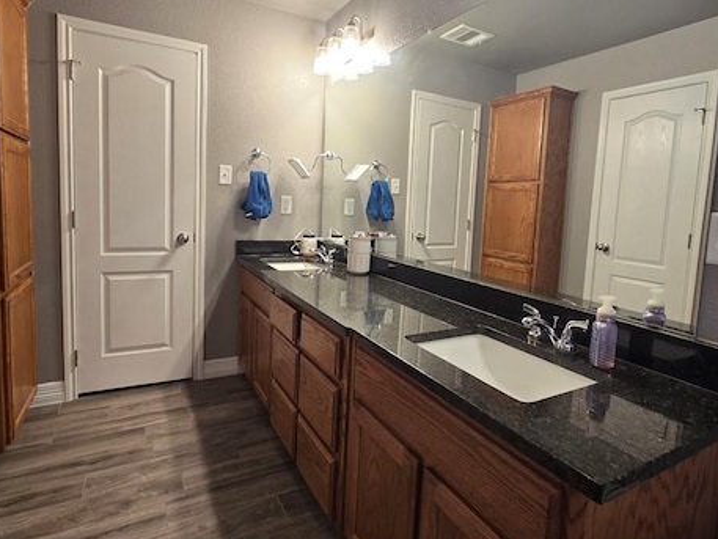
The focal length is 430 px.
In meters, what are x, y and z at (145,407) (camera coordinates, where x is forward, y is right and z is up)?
(2.50, -1.20, -0.77)

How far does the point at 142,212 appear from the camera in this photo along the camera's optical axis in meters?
2.58

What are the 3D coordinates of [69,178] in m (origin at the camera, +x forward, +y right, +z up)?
(2.38, -1.58, 0.50)

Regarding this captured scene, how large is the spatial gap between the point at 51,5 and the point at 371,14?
5.56ft

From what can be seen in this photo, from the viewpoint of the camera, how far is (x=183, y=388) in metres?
2.74

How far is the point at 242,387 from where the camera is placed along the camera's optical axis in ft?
9.18

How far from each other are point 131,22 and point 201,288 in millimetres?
1593

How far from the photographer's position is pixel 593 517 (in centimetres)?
68

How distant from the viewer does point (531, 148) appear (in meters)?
1.43

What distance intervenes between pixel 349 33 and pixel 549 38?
4.50 ft

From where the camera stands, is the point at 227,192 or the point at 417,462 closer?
the point at 417,462

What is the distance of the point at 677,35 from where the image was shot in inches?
39.1

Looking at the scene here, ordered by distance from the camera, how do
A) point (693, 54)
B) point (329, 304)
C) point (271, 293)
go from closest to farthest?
point (693, 54), point (329, 304), point (271, 293)

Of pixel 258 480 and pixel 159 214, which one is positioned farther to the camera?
pixel 159 214

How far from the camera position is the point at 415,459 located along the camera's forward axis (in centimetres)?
105

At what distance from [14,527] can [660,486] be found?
2.02 meters

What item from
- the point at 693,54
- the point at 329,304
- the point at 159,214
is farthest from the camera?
the point at 159,214

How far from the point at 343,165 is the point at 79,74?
60.7 inches

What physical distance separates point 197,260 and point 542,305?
215 centimetres

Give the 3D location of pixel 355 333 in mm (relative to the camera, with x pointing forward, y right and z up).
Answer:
(1292, -8, -188)

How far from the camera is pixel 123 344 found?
2.65 meters

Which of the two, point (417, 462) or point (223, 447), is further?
point (223, 447)

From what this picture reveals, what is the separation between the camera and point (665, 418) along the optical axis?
2.73 ft
